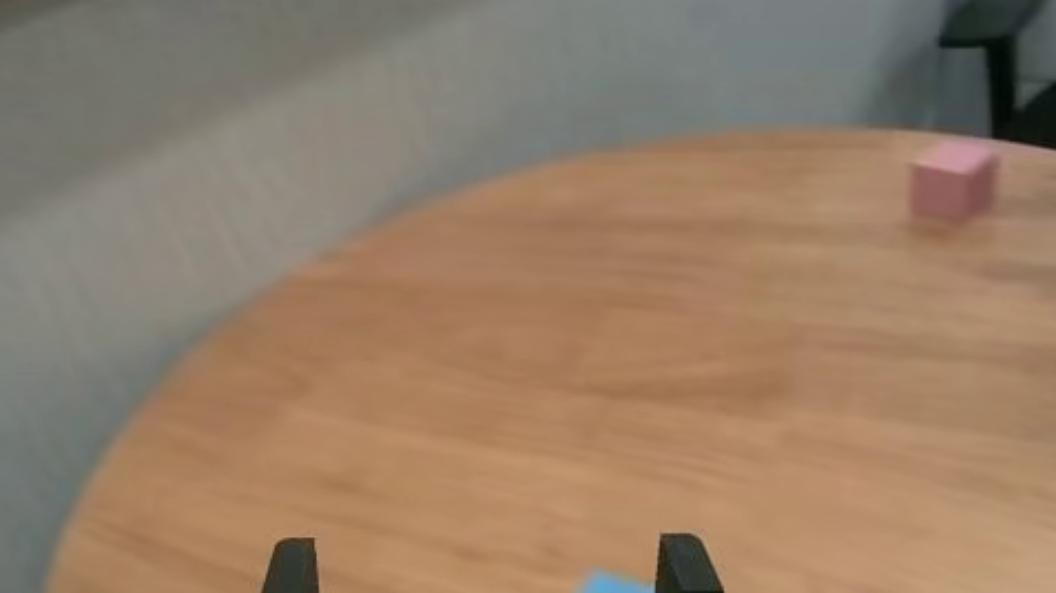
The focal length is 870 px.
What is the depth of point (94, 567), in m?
0.40
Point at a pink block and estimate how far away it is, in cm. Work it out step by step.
Position in the image: (957, 173)
Edges: (954, 140), (954, 220)
Apparent size = 220 − 140 = 80 px
True size ≈ 4.4 cm
Depth = focal length × true size / apparent size = 870 × 4.4 / 80 = 47.9 cm
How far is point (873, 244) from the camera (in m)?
0.46
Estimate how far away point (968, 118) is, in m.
1.33
